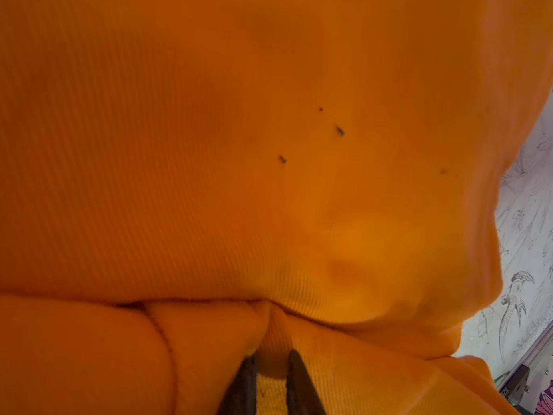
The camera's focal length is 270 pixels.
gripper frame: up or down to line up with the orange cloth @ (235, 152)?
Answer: up
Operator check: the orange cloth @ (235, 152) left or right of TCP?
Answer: left
